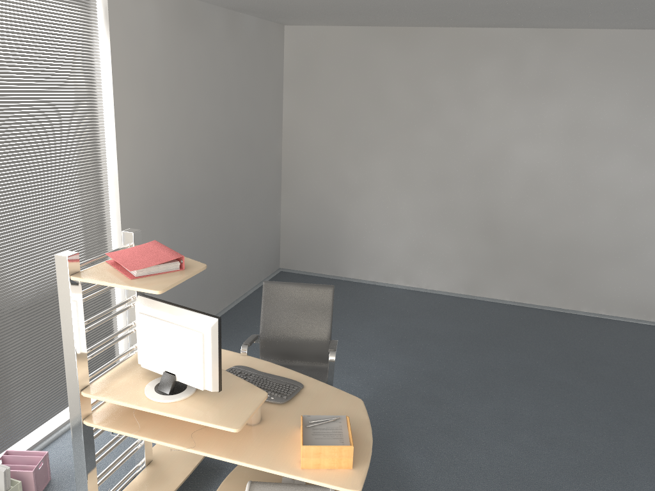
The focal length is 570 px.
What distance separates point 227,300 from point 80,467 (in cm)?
325

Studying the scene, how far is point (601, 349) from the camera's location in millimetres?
5476

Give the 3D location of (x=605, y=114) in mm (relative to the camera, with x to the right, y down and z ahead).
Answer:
(2834, -1334, 5784)

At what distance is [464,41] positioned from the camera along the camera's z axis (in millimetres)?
6025

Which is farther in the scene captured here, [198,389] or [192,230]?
[192,230]

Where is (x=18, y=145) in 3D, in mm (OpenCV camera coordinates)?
(-1809, -586, 3318)

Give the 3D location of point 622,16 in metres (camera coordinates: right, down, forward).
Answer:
(2.43, -1.89, 4.67)

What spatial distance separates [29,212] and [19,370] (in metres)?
0.99

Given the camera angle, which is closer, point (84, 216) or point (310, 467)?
point (310, 467)

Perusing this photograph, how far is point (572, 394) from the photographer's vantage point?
463 centimetres

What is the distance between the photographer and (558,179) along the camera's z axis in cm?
608

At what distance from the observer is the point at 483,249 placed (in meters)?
6.50

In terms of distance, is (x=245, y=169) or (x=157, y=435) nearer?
(x=157, y=435)

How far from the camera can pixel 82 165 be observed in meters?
3.84

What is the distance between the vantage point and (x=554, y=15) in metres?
4.77

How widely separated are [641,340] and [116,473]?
16.4 ft

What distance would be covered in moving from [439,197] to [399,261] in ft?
3.04

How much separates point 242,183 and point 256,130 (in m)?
0.64

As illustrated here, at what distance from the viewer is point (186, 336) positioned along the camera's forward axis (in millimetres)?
2629

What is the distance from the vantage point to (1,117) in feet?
10.5

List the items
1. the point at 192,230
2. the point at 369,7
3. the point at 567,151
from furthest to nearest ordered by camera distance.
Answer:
the point at 567,151
the point at 192,230
the point at 369,7

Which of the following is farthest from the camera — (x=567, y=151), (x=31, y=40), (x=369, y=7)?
(x=567, y=151)

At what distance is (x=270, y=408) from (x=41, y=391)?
1.79 meters
